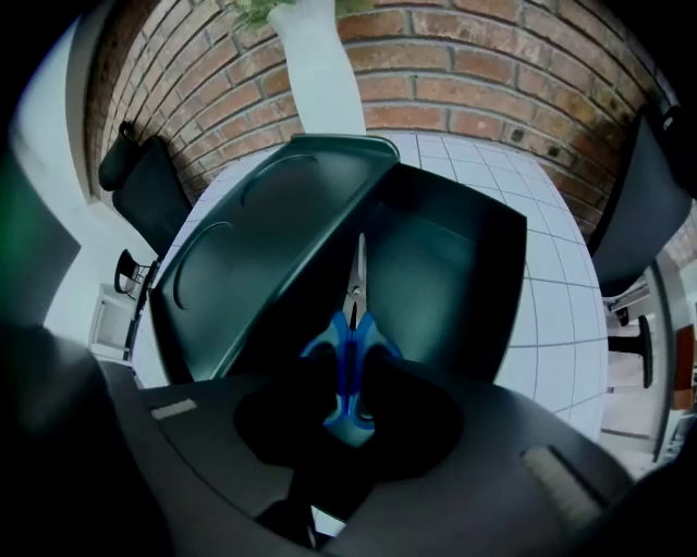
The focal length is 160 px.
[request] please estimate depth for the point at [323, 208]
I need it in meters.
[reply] 0.110 m.
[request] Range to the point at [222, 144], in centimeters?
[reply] 31.9 cm.
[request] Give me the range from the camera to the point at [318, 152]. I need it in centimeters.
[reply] 14.4 cm.
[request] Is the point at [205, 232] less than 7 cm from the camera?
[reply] No.
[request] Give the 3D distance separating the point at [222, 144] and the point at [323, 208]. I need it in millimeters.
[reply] 518 mm.
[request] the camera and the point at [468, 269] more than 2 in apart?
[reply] Yes.
